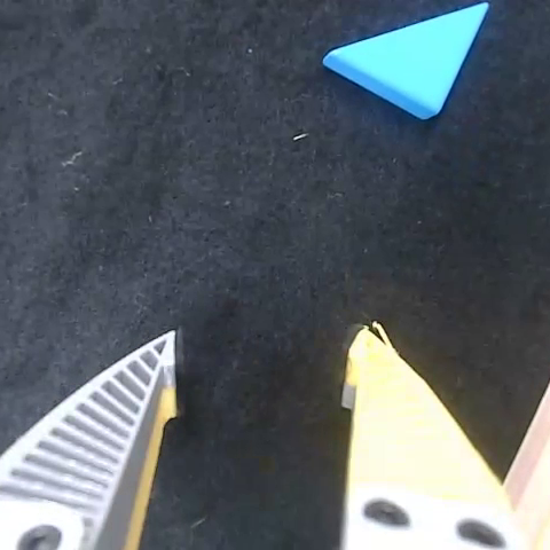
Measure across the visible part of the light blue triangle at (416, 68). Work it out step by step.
Real size ≈ 2.4 cm
Opposite edges: (403, 28), (432, 117)
Apparent size = sqrt((432 - 403)^2 + (117 - 28)^2) = 94 px
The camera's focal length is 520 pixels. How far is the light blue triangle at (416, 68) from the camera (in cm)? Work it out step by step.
Depth = focal length * real size / apparent size = 520 * 2.4 / 94 = 13.3 cm
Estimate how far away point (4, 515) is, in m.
0.071
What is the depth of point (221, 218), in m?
0.138
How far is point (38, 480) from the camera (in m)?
0.081
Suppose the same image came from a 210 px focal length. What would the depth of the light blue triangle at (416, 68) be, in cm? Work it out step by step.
Depth = focal length * real size / apparent size = 210 * 2.4 / 94 = 5.4 cm
